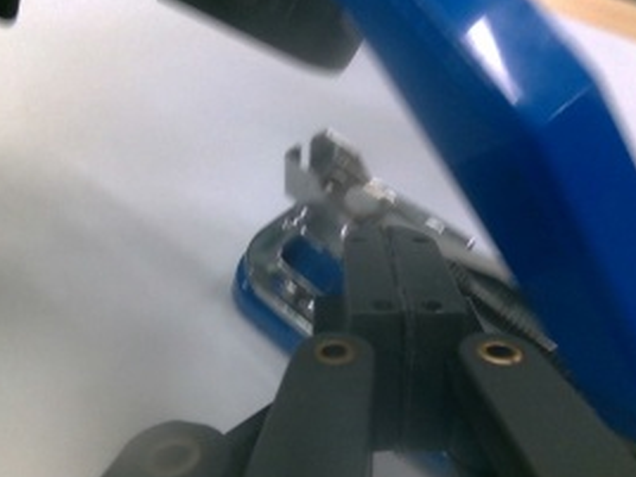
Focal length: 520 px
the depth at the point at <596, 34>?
About 0.251 m.

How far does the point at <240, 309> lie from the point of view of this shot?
About 0.146 m.

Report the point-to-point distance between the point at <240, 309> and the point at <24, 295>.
About 0.064 m.

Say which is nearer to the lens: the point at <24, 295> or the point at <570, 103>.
The point at <570, 103>.

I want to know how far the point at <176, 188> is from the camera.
About 0.180 m.

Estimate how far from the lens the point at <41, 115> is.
About 0.209 m.

